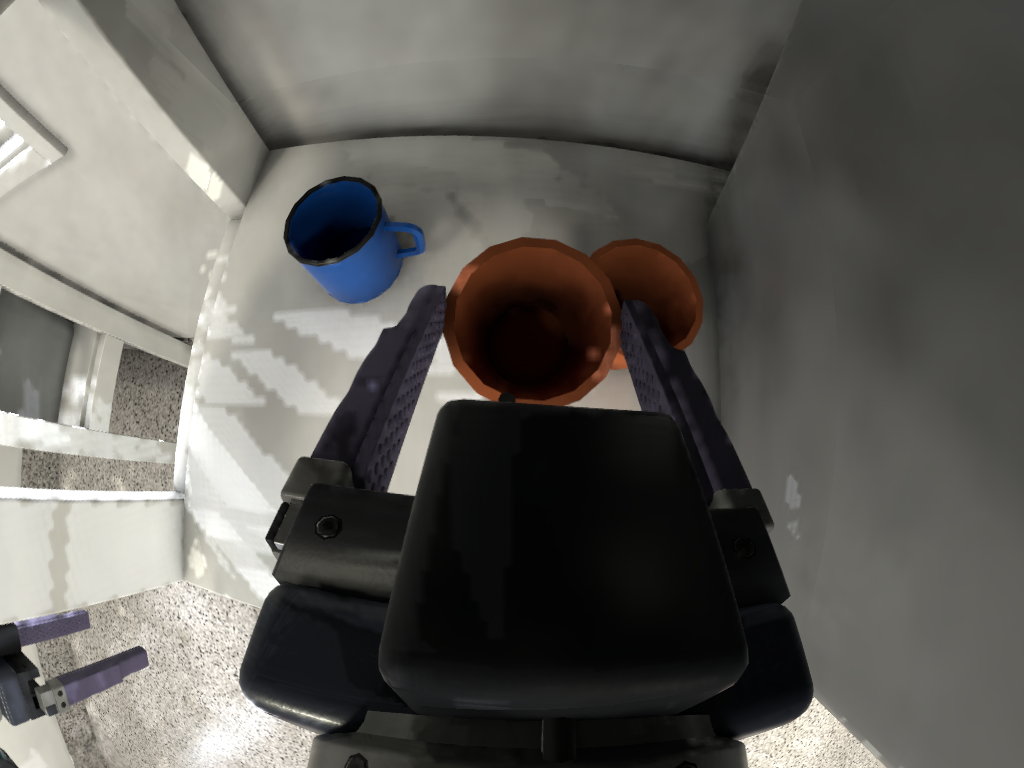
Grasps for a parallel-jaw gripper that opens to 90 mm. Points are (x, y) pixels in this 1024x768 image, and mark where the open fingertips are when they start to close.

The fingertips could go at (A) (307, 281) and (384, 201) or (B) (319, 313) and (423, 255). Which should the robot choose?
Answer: A

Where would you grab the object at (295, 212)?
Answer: [[302, 276], [395, 212]]

